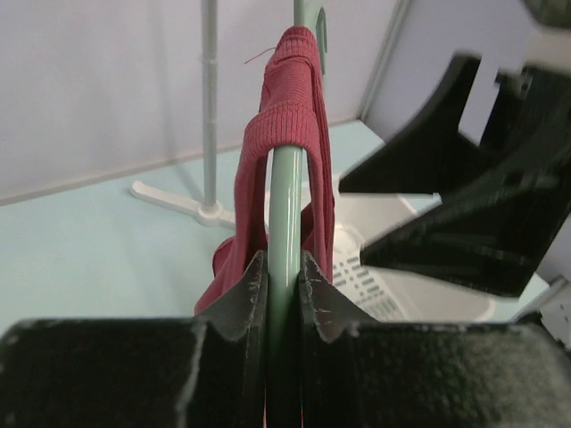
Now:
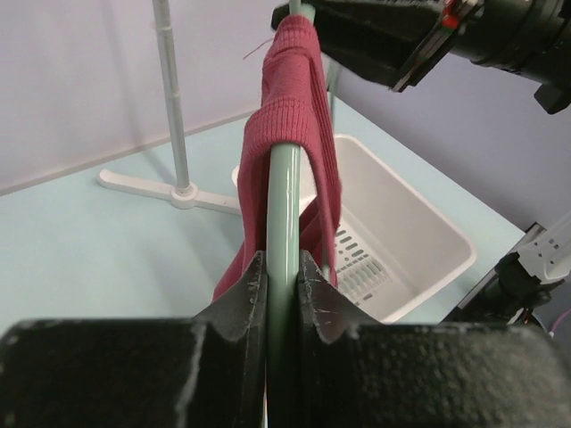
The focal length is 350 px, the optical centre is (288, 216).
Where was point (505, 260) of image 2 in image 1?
[524, 316]
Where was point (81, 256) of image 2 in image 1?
[106, 263]
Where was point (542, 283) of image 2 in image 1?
[566, 347]
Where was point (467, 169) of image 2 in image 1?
hidden
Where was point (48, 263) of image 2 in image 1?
[75, 266]
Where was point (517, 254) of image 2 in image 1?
[539, 314]
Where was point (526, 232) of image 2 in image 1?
[550, 284]
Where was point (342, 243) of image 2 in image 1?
[358, 278]
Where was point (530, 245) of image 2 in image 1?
[555, 307]
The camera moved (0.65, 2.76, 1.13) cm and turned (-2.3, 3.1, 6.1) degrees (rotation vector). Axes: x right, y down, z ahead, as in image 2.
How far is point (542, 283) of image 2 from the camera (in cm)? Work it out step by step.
Same point in image 1: (566, 347)
Lens distortion: small
Corrected for the turn = (566, 347) rotated by (2.3, -3.1, -6.1) degrees = (544, 299)
Parallax in y = 299 - 283 = 16 px
Pixels from centre = 299 - 216 = 83 px
Depth = (focal length · move down - pixels from centre · move ahead) / parallax = (350 · 2.76 - 83 · 1.13) / 16 = (966 - 93.79) / 16 = 872.21 / 16 = 54.5 cm
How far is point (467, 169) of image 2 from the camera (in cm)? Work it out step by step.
Same point in image 1: hidden, so can't triangulate
Depth ≈ 94.3 cm
